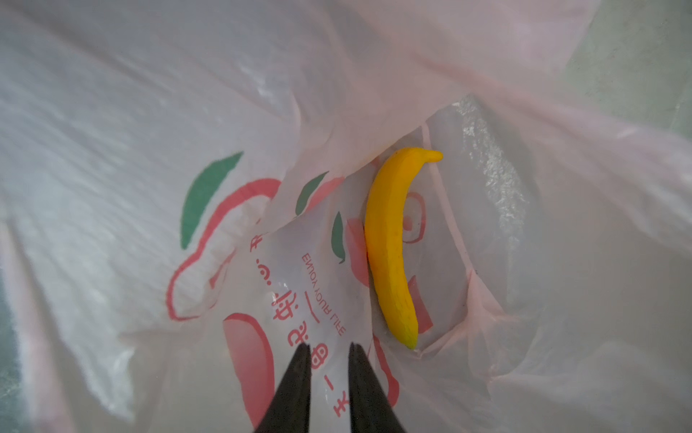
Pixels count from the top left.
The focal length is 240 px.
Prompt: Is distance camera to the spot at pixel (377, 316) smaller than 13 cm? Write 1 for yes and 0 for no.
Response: 0

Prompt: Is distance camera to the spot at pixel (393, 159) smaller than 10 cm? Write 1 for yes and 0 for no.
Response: 0

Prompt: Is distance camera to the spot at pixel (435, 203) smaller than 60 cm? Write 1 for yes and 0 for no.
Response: 1

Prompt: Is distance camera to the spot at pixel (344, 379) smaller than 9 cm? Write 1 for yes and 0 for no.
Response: 0

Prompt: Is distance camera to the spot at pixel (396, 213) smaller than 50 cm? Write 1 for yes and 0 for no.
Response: 1

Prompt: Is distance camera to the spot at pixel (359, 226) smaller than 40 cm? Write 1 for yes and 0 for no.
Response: 1

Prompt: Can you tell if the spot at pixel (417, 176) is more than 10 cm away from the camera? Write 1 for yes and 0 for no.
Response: 1

